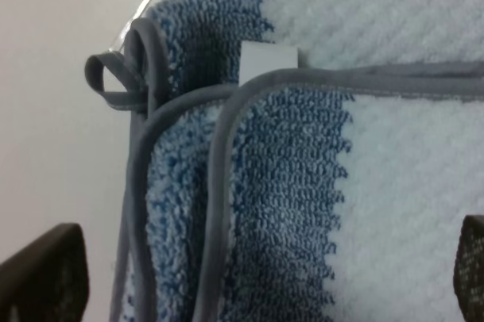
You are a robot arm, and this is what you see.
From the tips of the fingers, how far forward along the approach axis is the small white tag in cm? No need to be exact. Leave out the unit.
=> 8
